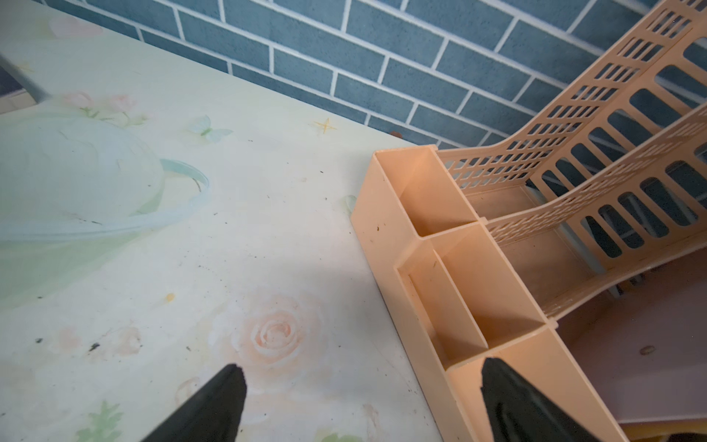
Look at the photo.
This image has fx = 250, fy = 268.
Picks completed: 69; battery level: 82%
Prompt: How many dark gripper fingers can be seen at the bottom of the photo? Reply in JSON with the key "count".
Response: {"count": 2}

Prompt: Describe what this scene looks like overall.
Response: A pale surface with a faded floral pattern meets a blue brick-patterned wall with white joints. A peach plastic organiser with open compartments and slotted sections stands on the right. Two dark gripper fingers show at the bottom edge, and a pale translucent object with a rim is on the left.

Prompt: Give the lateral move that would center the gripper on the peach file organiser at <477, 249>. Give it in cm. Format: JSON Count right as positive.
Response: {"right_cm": 9.6}

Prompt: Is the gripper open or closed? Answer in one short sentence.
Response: The gripper is open.

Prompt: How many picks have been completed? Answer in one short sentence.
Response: 69 picks have been completed.

